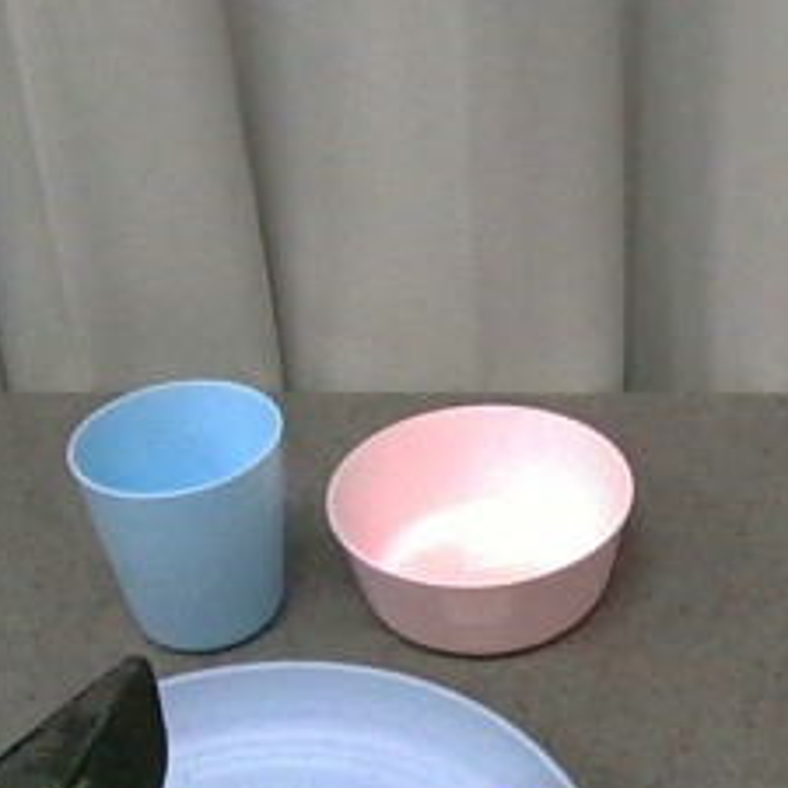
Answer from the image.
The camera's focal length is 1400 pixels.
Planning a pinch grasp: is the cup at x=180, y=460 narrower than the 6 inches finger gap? Yes.
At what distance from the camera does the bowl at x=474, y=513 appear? About 24.0 inches.
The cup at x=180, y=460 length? About 4.1 inches.
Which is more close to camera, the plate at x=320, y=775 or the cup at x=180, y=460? The plate.
